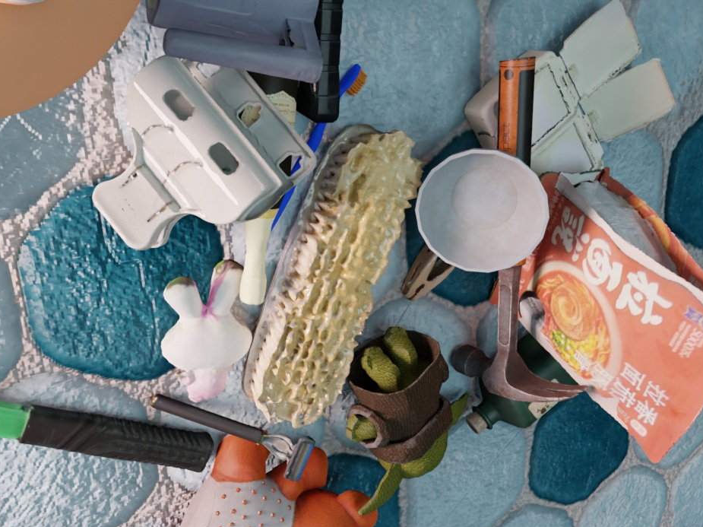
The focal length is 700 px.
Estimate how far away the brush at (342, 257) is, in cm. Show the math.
Opposite edges: (382, 132), (275, 421)
Actual size across the view ≈ 26.6 cm
Size in the image = √((382 - 275)² + (421 - 132)²) = 308 px
Depth = focal length × actual size / size in the image = 700 × 26.6 / 308 = 60.5 cm
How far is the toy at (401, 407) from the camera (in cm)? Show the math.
Opposite edges: (391, 327), (377, 509)
Actual size across the view ≈ 17.4 cm
Size in the image = √((391 - 377)² + (509 - 327)²) = 183 px
Depth = focal length × actual size / size in the image = 700 × 17.4 / 183 = 66.6 cm
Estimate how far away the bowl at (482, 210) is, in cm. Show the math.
Opposite edges: (415, 212), (549, 213)
Actual size across the view ≈ 11.2 cm
Size in the image = √((549 - 415)² + (213 - 212)²) = 134 px
Depth = focal length × actual size / size in the image = 700 × 11.2 / 134 = 58.5 cm
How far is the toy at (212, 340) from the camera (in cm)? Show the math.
Opposite edges: (218, 263), (217, 395)
Actual size across the view ≈ 11.0 cm
Size in the image = √((218 - 217)² + (395 - 263)²) = 132 px
Depth = focal length × actual size / size in the image = 700 × 11.0 / 132 = 58.3 cm
